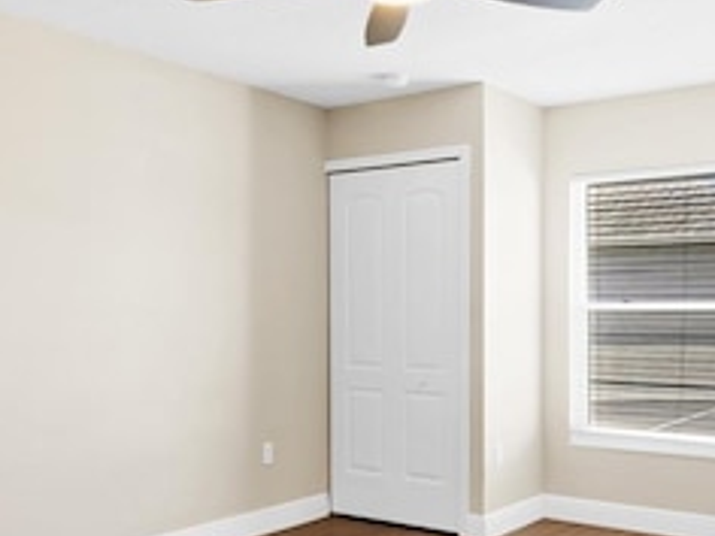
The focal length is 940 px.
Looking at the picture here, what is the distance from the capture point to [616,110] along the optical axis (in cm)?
567

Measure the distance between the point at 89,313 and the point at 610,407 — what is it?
3.16 m

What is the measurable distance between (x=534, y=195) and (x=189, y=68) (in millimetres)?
2224

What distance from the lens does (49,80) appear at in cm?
432

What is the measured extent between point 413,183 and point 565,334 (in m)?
1.33

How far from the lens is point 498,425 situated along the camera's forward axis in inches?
211

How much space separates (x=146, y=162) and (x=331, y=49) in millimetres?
1092

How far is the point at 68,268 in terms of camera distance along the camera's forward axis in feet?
14.3

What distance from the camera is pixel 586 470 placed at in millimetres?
5657

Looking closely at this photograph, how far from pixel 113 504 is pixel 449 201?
248 cm

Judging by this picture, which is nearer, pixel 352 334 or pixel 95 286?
pixel 95 286

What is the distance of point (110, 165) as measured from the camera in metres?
4.60

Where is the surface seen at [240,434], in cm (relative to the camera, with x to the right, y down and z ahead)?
(-67, 95, 527)

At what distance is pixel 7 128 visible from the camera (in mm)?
4139

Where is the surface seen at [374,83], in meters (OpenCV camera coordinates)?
(0.09, -1.02, 5.31)

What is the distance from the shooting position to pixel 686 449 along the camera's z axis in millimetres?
5289

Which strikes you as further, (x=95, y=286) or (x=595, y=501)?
(x=595, y=501)

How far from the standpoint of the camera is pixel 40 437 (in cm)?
419

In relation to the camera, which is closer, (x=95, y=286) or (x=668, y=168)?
(x=95, y=286)

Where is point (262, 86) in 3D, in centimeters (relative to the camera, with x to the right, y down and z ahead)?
(-55, -103, 543)

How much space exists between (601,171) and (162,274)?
2.69 m
